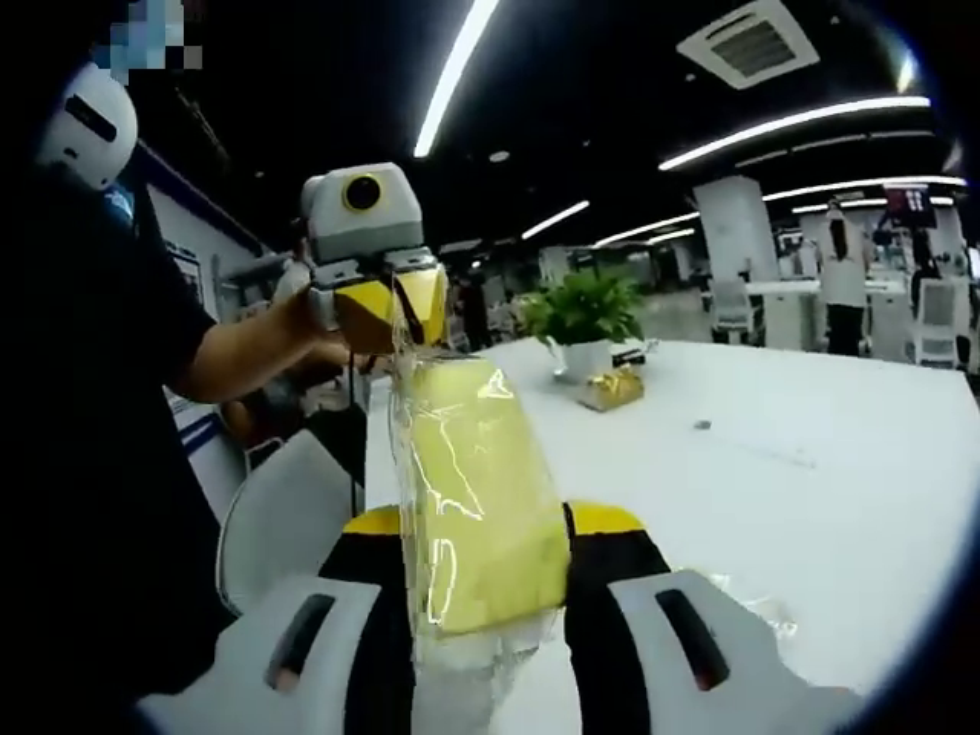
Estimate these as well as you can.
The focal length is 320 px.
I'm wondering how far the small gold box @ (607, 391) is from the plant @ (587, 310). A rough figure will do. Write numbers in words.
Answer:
Twenty-five centimetres.
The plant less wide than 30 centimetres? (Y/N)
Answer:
Y.
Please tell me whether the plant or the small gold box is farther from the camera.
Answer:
The plant.
